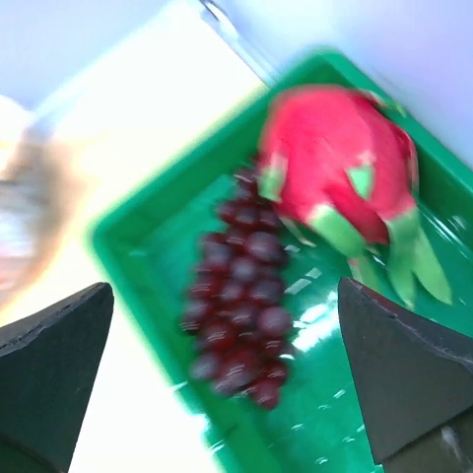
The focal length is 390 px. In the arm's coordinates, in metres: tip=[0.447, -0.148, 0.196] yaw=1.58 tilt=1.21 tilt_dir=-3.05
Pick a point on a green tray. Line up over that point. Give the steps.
Green tray: pixel (471, 212)
Going straight down, the gripper lands at: (267, 323)
Gap right in the image ≈ 0.137 m
Gap up in the image ≈ 0.068 m
Image right, in the arm's axes = (cos(yaw), sin(yaw)) = (cos(1.58), sin(1.58)) = (-0.009, 1.000)
Image up, in the arm's axes = (-sin(yaw), cos(yaw)) = (-1.000, -0.009)
Move = gap right * image right + gap up * image up = 0.137 * (-0.009, 1.000) + 0.068 * (-1.000, -0.009) = (-0.069, 0.136) m
New position = tip + move = (0.447, -0.148) + (-0.069, 0.136) = (0.378, -0.012) m
Length of the move = sqrt((-0.069)^2 + 0.136^2) = 0.153 m
Lined up to begin with (within 0.02 m)? 0.153 >= 0.02, so no
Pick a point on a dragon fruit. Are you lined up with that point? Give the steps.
Dragon fruit: pixel (335, 172)
Going straight down, the gripper lands at: (267, 323)
Gap right in the image ≈ 0.050 m
Gap up in the image ≈ 0.083 m
Image right, in the arm's axes = (cos(yaw), sin(yaw)) = (cos(1.58), sin(1.58)) = (-0.009, 1.000)
Image up, in the arm's axes = (-sin(yaw), cos(yaw)) = (-1.000, -0.009)
Move = gap right * image right + gap up * image up = 0.050 * (-0.009, 1.000) + 0.083 * (-1.000, -0.009) = (-0.083, 0.049) m
New position = tip + move = (0.447, -0.148) + (-0.083, 0.049) = (0.364, -0.099) m
Length of the move = sqrt((-0.083)^2 + 0.049^2) = 0.096 m
Lined up (within 0.02 m)? 0.096 >= 0.02, so no
